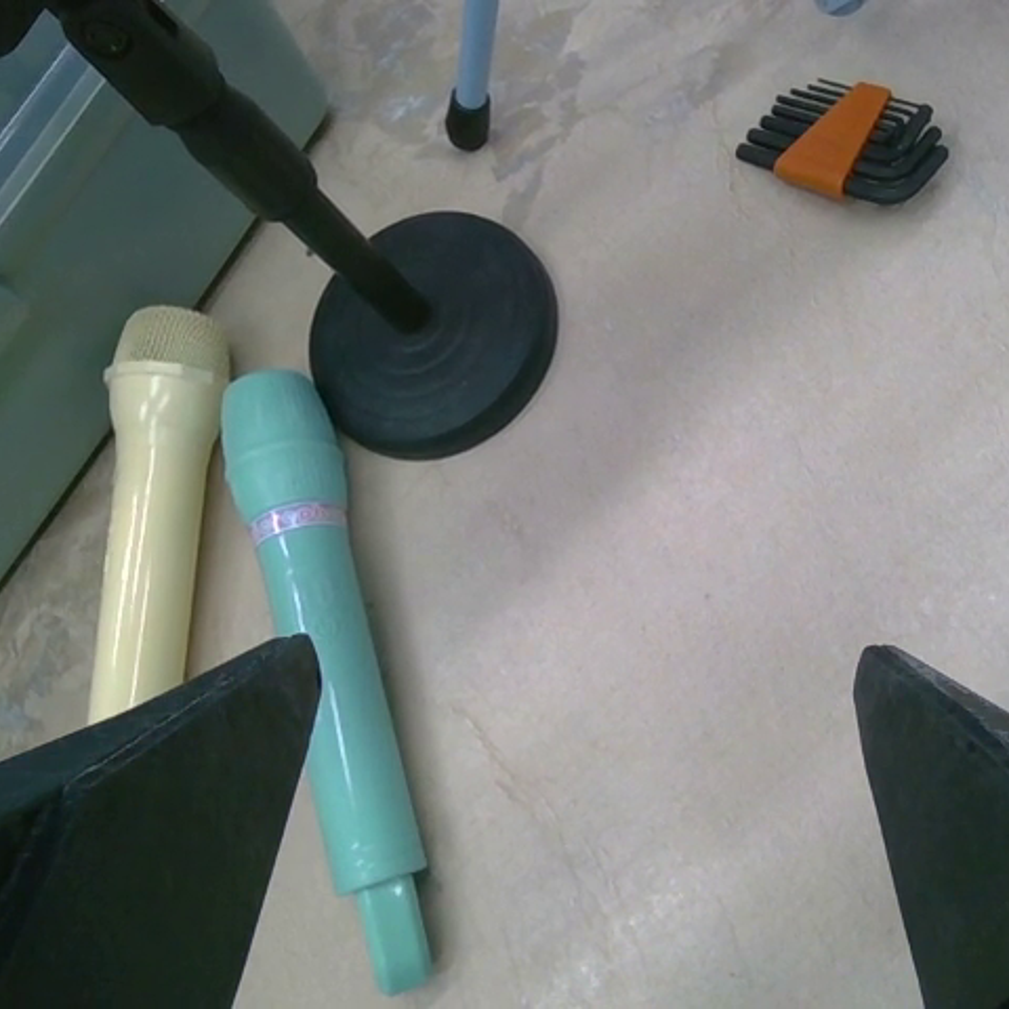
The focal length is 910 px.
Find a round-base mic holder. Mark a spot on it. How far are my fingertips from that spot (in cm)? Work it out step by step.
Where the fingertips would meet: pixel (584, 658), depth ≈ 14.8 cm
Round-base mic holder: pixel (429, 387), depth ≈ 36.5 cm
Ahead = object depth − fingertip depth = 36.5 − 14.8 = 21.7 cm
Right of the fingertips ≈ -7.3 cm
Down from the fingertips ≈ -7.3 cm
Straight-line distance = √(ahead² + right² + down²) = √(21.7² + (-7.3)² + (-7.3)²) = 24.0 cm
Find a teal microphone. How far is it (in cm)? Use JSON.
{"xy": [280, 446], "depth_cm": 34.9}
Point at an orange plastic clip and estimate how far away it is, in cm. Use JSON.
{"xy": [812, 167], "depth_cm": 35.1}
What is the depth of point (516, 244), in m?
0.38
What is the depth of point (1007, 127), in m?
0.35
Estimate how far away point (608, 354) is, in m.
0.37
